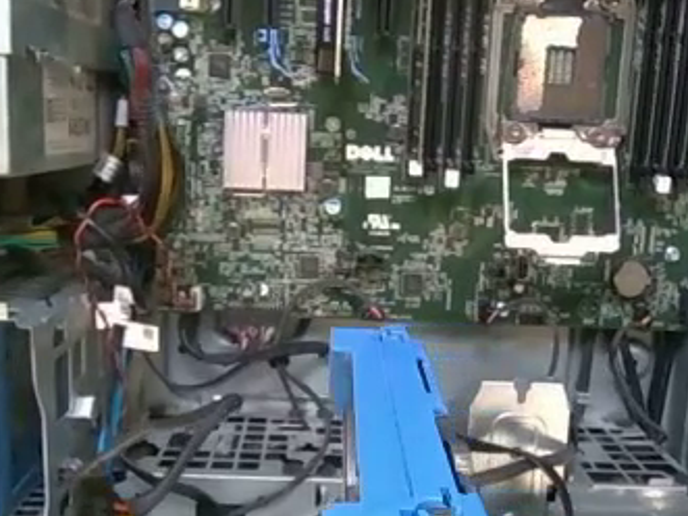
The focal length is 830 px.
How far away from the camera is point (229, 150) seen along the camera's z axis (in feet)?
1.473

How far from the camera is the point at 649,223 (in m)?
0.474

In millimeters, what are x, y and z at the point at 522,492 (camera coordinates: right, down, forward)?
(89, 116, 404)

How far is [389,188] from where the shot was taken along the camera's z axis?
1.526 feet

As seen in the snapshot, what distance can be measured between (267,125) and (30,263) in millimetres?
143

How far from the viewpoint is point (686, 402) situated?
19.25 inches

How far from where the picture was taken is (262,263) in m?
0.471

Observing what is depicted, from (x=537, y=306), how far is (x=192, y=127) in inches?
8.70

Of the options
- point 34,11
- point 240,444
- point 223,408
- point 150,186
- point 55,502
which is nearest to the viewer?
point 34,11

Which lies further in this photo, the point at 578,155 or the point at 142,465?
the point at 578,155

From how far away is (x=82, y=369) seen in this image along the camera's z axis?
15.81 inches

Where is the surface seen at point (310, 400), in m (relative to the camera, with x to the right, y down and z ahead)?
(-0.020, 0.087, 0.497)

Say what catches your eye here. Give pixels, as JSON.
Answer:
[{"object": "cables", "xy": [200, 433]}]

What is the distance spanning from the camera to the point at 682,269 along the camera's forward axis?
48.1 cm

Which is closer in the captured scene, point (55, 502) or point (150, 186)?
point (55, 502)

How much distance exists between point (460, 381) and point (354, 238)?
0.366 feet

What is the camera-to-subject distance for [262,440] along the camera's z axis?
1.497 ft

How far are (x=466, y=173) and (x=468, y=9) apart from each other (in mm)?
87
